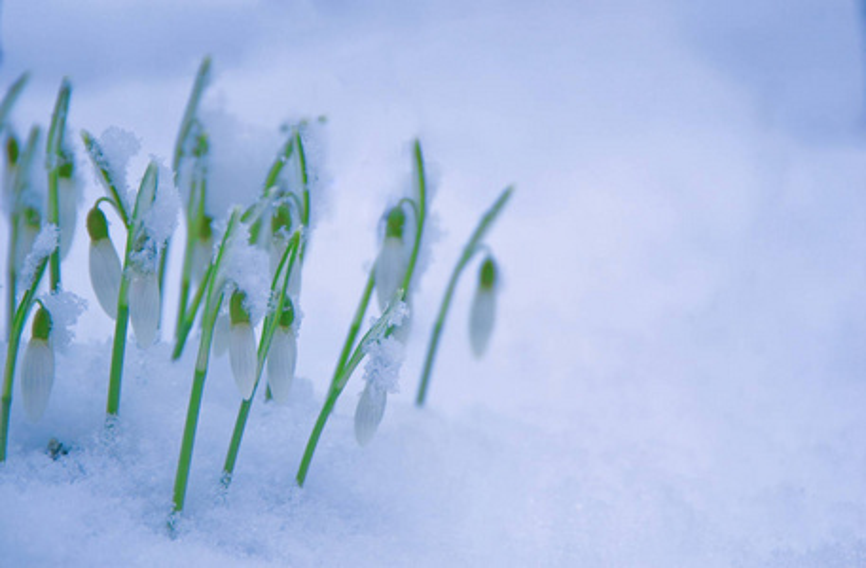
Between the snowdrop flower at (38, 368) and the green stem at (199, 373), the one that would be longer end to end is the green stem.
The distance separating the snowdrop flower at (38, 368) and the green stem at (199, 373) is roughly 1.5 inches.
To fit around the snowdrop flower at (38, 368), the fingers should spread 0.3 inches.
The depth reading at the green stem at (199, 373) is 9.1 inches.
